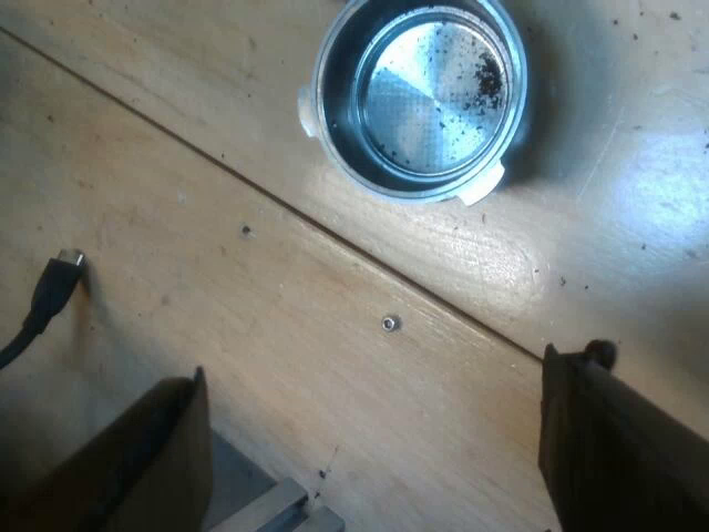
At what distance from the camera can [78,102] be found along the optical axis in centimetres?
29.5

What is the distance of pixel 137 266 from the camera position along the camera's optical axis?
0.29m

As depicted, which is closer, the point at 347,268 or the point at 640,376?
the point at 640,376

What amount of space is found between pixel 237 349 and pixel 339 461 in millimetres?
59

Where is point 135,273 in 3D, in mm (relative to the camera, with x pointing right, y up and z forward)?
(-96, 2, 286)

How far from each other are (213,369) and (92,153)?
109mm

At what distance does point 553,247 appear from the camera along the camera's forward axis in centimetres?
19.9

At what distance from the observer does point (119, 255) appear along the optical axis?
29.1cm

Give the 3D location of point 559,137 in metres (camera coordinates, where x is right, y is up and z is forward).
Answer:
(0.056, 0.040, 0.195)

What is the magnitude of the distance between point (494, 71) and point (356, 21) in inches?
1.54

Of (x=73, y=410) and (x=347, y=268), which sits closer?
(x=347, y=268)

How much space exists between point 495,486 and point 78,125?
8.93 inches

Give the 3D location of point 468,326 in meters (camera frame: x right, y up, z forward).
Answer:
(0.033, -0.015, 0.214)

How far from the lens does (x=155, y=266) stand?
0.28m

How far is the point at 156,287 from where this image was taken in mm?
281

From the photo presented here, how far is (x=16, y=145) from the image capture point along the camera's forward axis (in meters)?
0.32

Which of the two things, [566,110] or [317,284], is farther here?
[317,284]

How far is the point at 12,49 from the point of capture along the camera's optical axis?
0.31m

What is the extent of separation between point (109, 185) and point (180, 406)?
21.7 cm

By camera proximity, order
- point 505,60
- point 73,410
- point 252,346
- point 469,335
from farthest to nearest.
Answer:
1. point 73,410
2. point 252,346
3. point 469,335
4. point 505,60

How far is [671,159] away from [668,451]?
0.399ft

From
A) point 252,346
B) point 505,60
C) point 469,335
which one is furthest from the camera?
point 252,346

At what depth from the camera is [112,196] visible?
290 mm
